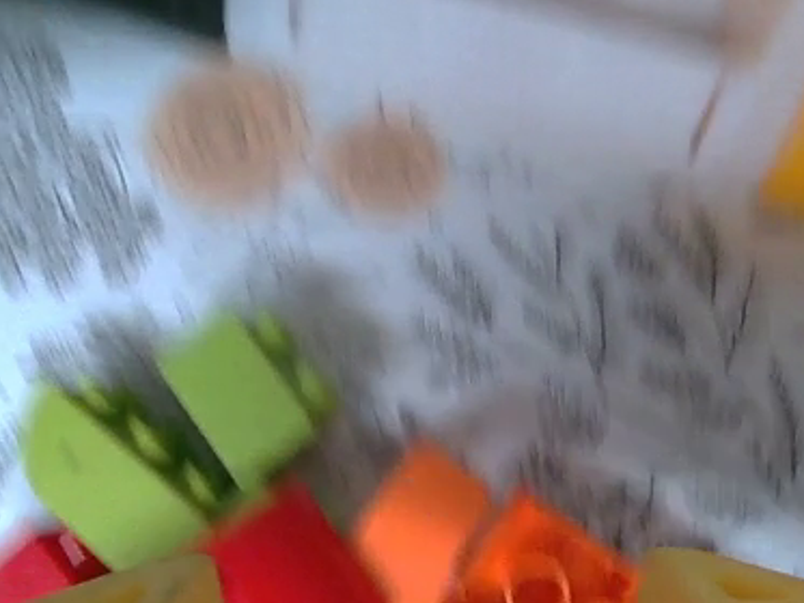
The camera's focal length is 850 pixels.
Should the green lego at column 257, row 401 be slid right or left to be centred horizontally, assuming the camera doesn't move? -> right
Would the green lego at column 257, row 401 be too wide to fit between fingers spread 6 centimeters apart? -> no
